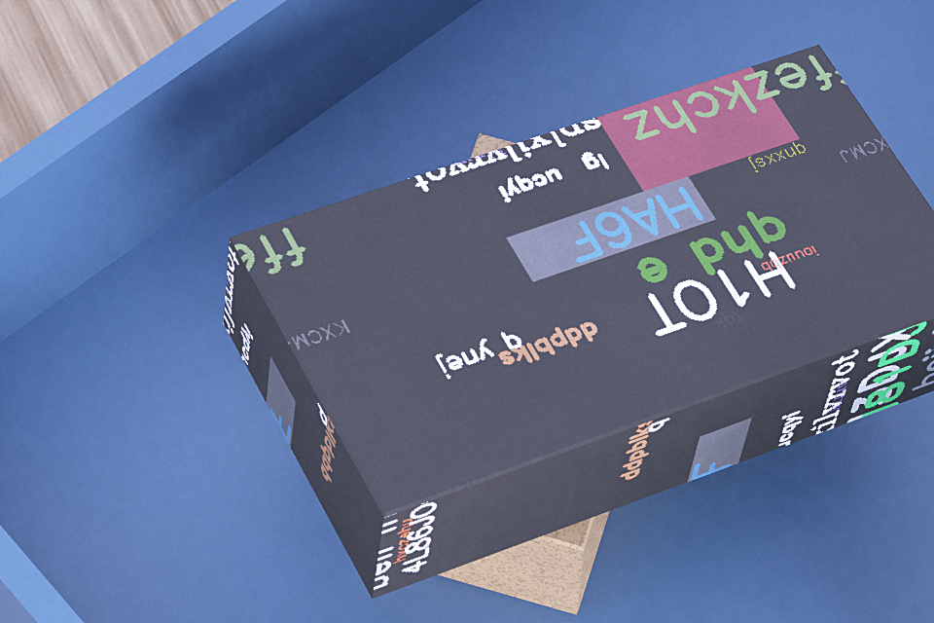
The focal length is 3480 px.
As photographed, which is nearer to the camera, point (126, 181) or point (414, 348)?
point (414, 348)

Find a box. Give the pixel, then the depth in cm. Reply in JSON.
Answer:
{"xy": [589, 315], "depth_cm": 89.2}

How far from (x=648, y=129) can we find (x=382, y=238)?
8.2 cm

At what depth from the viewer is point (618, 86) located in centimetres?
103.8

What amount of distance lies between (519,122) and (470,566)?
0.493 feet

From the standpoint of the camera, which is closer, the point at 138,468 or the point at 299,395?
the point at 299,395

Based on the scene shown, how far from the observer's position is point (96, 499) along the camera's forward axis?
3.193 ft

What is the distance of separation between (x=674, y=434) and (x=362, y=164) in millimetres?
177

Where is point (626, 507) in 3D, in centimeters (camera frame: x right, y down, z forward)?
(4.5, 5.5, 97.4)

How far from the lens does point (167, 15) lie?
3.450ft

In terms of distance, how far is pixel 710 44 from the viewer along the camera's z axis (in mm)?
1046

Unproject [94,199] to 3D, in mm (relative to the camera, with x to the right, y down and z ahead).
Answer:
(-104, -31, 973)

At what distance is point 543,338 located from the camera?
34.89 inches

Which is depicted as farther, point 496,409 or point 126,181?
point 126,181

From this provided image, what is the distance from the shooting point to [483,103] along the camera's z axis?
3.396ft

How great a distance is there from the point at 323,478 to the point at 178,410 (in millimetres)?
110

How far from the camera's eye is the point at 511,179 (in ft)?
3.003

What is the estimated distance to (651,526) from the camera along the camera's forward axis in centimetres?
97.1
